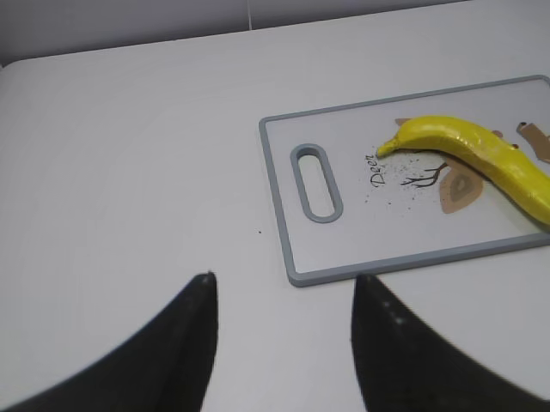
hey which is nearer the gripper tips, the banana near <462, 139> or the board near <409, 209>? the board
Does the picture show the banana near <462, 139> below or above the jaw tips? above
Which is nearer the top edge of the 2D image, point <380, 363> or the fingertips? the fingertips
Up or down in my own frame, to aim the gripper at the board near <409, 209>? down
